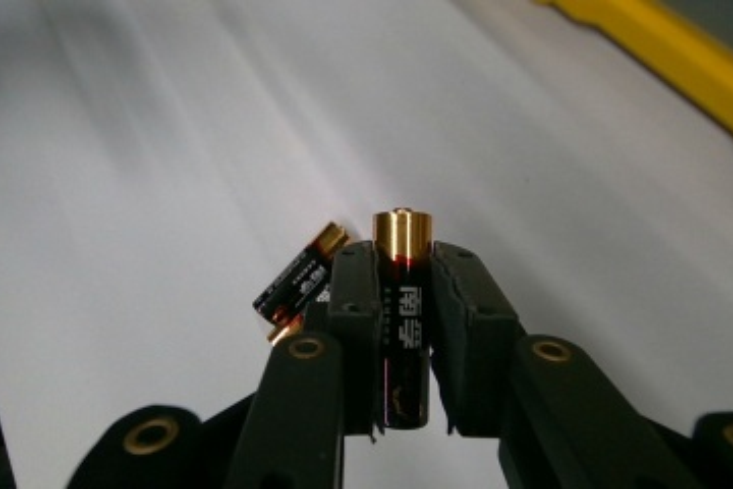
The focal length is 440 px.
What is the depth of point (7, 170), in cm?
26.1
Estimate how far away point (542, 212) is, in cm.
18.3
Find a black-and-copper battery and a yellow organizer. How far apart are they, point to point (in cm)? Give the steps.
Black-and-copper battery: pixel (402, 227), depth ≈ 10.1 cm
Yellow organizer: pixel (715, 76), depth ≈ 16.3 cm
Offset in the image plane ≈ 13.6 cm
Depth offset = 16.3 − 10.1 = 6.2 cm
Straight-line distance = √(offset in the image plane² + depth offset²) = √(13.6² + 6.2²) = 14.9 cm
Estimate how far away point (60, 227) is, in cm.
23.8
